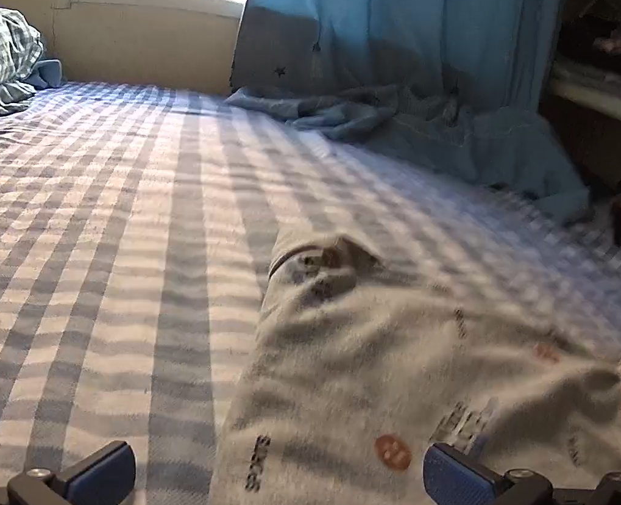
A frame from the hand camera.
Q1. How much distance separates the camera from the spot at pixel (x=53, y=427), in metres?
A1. 0.144 metres

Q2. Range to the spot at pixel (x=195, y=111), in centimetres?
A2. 87.1 centimetres

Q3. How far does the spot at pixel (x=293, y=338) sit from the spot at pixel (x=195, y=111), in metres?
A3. 0.779 metres

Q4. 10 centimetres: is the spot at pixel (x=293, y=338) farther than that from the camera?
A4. yes

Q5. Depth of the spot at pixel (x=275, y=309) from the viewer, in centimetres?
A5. 21.7 centimetres

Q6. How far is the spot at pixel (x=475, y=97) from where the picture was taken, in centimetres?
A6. 133.6 centimetres

